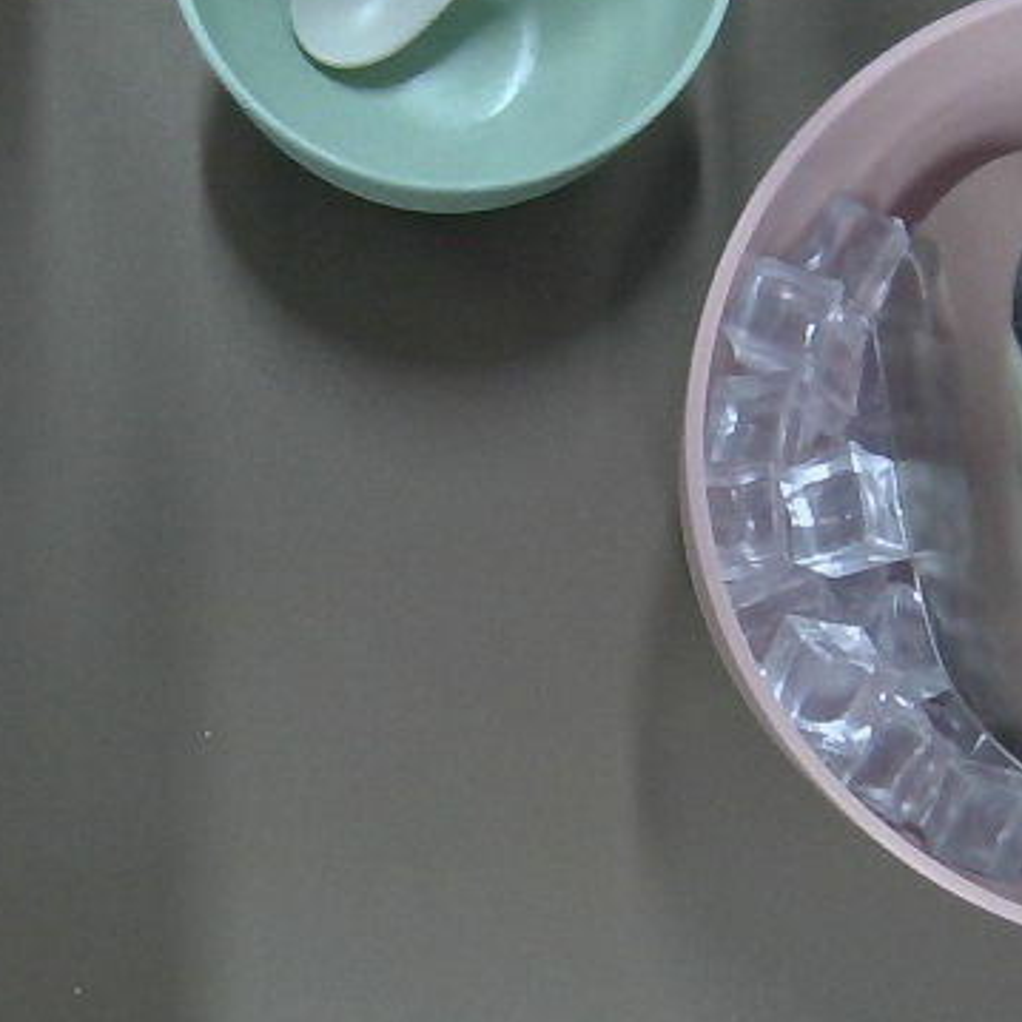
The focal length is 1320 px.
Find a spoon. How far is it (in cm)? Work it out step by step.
Pixel: (348, 24)
Endpoints: (291, 24), (431, 24)
Span in the image = 431 - 291 = 140 px
Real span ≈ 3.7 cm
Depth = focal length × real span / span in the image = 1320 × 3.7 / 140 = 34.9 cm
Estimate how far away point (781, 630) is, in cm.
29.2
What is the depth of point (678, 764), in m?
0.348
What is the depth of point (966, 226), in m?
0.296
